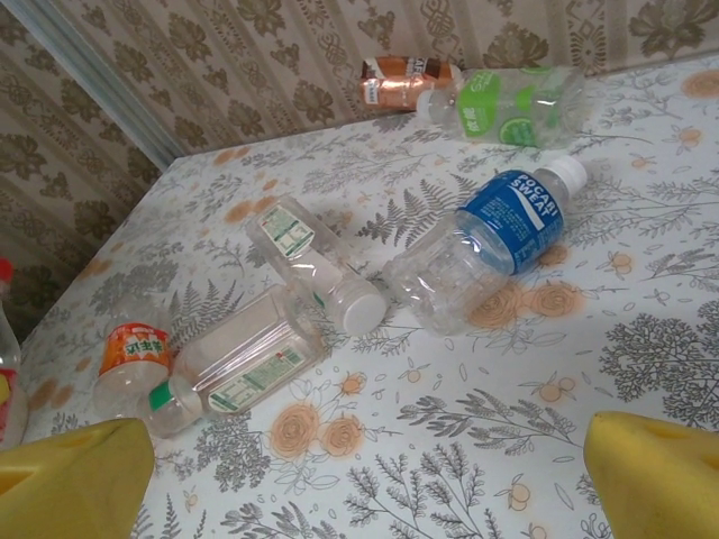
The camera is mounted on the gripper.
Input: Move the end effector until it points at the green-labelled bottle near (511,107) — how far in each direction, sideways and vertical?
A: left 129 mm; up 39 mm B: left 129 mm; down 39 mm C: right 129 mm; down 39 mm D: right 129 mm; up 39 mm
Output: D
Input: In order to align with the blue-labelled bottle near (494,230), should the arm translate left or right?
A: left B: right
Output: B
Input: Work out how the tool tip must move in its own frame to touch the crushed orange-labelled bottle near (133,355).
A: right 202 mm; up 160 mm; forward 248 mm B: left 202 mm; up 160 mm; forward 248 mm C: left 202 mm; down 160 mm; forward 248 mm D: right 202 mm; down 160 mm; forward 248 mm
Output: C
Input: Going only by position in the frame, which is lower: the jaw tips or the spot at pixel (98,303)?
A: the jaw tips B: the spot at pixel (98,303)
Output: A
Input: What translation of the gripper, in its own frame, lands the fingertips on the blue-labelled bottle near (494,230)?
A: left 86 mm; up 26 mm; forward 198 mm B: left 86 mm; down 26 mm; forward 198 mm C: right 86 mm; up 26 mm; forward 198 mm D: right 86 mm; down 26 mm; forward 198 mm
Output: D
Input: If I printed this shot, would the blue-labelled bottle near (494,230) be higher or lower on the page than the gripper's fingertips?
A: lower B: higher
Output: B
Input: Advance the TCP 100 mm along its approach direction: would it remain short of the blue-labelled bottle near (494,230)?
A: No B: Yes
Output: B
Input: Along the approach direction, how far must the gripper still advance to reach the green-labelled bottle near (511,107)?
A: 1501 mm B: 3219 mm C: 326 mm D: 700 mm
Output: C
